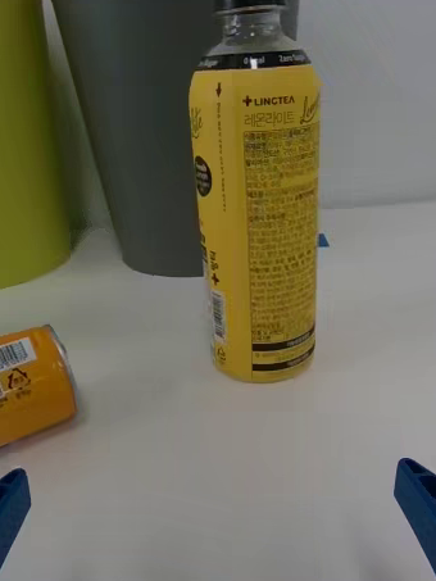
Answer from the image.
what is distance of the yellow bottle at [254, 191] to the camera
(in cm)
approx. 23.6 centimetres
Kindly provide the distance between point [363, 536] and point [322, 290]. (in cm)
approx. 22.7 centimetres
Can you tell how far point [57, 113] is from the camera in cm?
approx. 49.8 centimetres
Point [298, 162] is how far from the camera in cm?
approx. 23.7 centimetres
Guess how far point [230, 59] is from the lens. (in cm)
approx. 22.3 centimetres
distance camera point [322, 290]
(in cm)
approx. 39.4 centimetres
